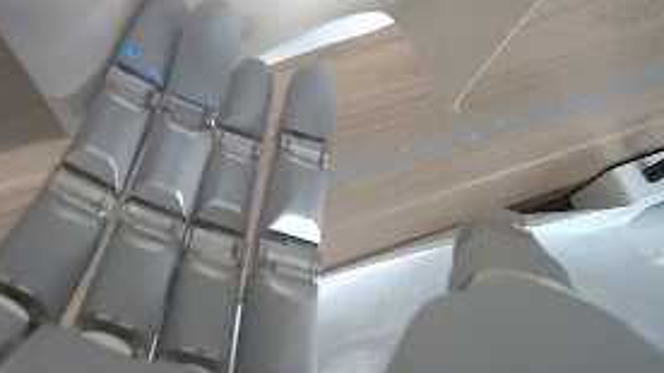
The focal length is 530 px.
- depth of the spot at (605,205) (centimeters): 73.4
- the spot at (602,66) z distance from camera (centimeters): 37.2
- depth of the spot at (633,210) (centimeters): 75.7
